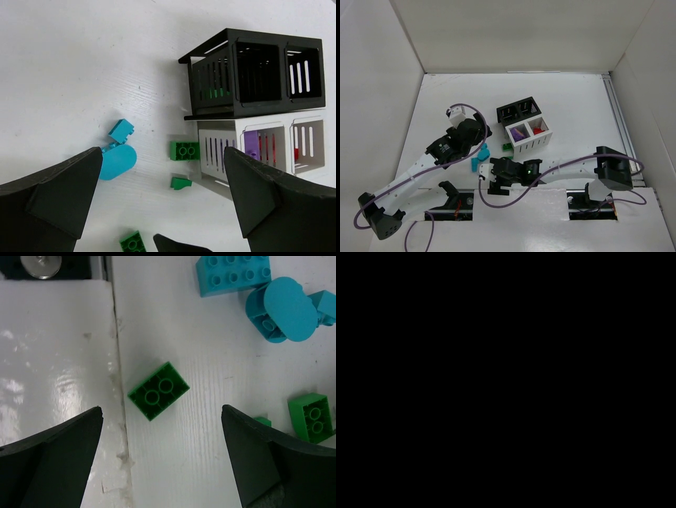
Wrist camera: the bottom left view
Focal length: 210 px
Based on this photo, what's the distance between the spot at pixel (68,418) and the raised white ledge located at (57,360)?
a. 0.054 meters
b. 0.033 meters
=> a
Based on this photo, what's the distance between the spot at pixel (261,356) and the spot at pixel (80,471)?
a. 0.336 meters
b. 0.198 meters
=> b
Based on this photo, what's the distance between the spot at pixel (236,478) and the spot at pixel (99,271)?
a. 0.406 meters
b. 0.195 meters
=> b
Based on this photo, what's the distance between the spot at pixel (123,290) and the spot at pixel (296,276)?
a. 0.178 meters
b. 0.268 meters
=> a
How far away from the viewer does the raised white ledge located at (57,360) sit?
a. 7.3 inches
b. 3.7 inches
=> a
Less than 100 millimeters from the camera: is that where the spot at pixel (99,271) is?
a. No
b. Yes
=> a
